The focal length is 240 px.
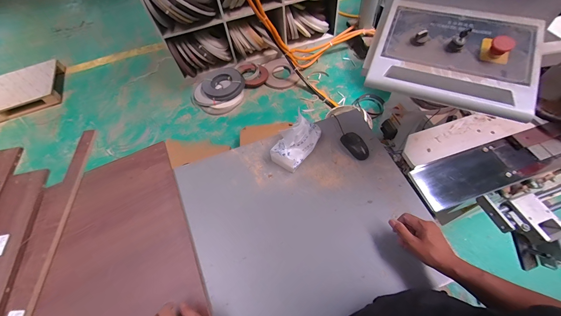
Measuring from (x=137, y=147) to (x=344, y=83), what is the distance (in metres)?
1.77

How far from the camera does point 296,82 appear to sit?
212.8cm

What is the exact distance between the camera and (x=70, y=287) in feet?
2.17

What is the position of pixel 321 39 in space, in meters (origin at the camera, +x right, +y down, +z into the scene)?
(0.369, -1.066, 2.193)

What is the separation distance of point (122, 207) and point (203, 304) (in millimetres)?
402

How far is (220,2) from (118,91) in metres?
1.27

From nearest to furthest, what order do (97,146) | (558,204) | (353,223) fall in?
1. (353,223)
2. (558,204)
3. (97,146)

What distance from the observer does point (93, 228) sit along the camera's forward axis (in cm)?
73.0

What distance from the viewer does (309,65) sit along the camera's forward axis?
2.21 metres

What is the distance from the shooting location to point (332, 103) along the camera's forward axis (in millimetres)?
1996

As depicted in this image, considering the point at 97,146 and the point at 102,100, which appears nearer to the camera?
the point at 97,146

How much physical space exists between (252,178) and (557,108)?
3.110 feet

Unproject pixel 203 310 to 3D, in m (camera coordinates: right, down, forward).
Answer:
(-0.193, 0.382, 0.614)

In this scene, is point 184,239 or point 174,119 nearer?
point 184,239

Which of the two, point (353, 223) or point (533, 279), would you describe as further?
point (533, 279)

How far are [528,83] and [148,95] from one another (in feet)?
8.21

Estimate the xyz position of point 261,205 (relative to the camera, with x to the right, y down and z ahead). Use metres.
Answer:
(-0.056, 0.141, 0.734)

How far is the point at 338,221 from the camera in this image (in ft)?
2.32

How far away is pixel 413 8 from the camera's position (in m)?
0.56

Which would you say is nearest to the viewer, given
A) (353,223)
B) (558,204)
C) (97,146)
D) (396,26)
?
(396,26)

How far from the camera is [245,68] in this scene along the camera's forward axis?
88.40 inches

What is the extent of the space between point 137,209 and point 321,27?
6.644 feet

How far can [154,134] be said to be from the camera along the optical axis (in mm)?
2014
